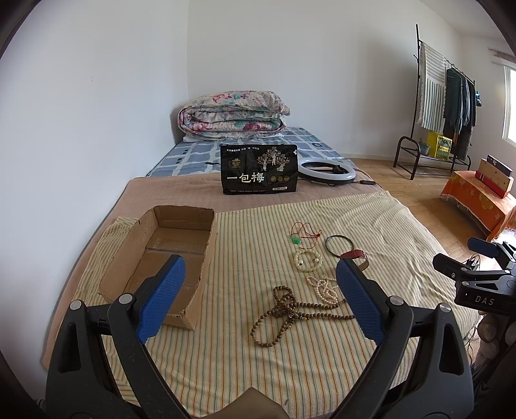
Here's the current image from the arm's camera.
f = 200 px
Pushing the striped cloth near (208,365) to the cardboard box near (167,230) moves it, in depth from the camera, farther
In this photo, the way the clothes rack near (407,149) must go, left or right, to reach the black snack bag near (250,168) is left.
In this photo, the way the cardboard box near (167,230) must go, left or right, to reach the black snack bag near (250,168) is right.
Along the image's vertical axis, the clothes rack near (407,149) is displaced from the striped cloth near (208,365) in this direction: up.
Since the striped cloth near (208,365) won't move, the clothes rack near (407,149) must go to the left in the image to meet it.
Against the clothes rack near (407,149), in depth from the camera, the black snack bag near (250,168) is closer.
